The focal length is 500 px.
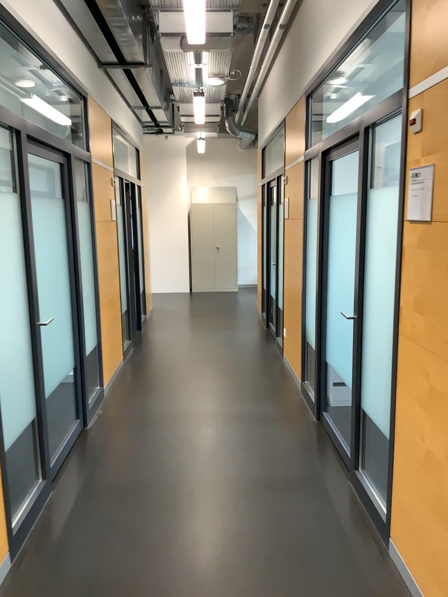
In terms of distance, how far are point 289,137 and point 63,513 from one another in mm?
3706

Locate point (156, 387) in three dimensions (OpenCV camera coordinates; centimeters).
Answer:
(-64, 91, 478)

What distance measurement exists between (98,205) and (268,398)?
2.27 m

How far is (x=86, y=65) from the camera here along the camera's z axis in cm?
409

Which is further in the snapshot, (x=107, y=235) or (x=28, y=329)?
(x=107, y=235)

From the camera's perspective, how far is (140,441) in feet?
11.9

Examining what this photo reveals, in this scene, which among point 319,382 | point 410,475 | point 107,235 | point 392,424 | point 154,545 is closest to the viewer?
point 410,475

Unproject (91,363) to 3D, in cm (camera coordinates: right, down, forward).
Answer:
(-110, 60, 413)

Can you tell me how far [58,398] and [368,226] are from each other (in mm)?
2222

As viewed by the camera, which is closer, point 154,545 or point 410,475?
point 410,475

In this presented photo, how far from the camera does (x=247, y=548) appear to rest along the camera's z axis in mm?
2432

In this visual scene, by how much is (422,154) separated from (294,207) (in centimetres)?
266

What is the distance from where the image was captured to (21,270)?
2.61 m

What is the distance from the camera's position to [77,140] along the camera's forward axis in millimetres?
4086

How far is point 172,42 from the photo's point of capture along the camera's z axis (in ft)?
13.4

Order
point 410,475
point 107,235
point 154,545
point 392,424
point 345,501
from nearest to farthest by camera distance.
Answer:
point 410,475 < point 392,424 < point 154,545 < point 345,501 < point 107,235

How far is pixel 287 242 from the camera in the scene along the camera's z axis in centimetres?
495

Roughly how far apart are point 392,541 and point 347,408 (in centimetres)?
183

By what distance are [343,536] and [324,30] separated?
11.1ft

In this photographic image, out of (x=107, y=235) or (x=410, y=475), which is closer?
(x=410, y=475)

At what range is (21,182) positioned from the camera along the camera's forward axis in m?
2.66

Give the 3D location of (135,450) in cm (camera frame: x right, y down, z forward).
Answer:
(-61, 111, 348)

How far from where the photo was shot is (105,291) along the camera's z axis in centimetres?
469
